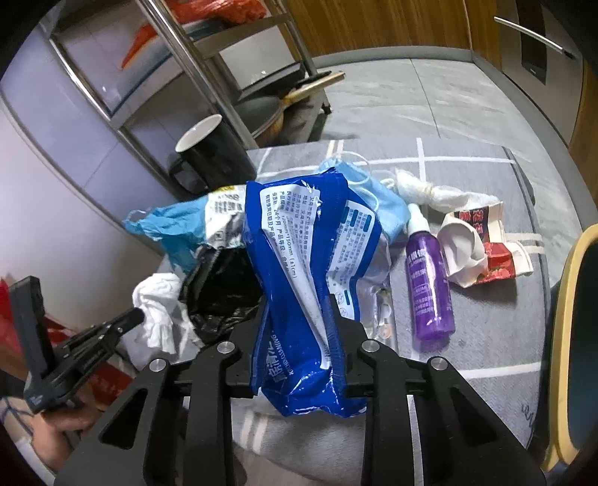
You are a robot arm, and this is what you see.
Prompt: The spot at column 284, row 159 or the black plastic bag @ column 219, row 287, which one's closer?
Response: the black plastic bag @ column 219, row 287

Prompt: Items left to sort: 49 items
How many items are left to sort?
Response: There are 49 items left to sort.

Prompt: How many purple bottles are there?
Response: There is one purple bottle.

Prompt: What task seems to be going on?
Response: Picking up discarded items

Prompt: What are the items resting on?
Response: They are on a grey cloth with white stripes.

